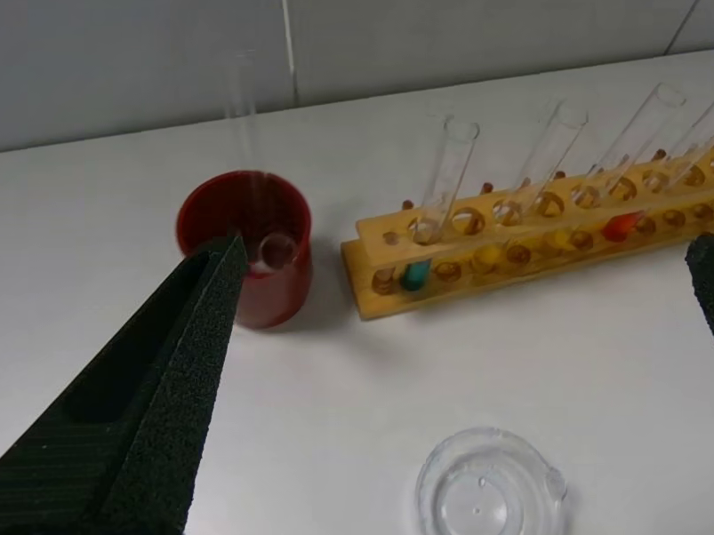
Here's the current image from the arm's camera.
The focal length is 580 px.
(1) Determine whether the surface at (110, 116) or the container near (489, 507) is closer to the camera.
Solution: Between the surface at (110, 116) and the container near (489, 507), the lens is nearest to the container near (489, 507).
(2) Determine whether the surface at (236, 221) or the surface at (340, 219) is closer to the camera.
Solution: Between the surface at (236, 221) and the surface at (340, 219), the lens is nearest to the surface at (236, 221).
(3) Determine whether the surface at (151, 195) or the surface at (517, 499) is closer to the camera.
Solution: Between the surface at (151, 195) and the surface at (517, 499), the lens is nearest to the surface at (517, 499).
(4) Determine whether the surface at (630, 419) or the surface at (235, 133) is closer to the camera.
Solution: Between the surface at (630, 419) and the surface at (235, 133), the lens is nearest to the surface at (630, 419).
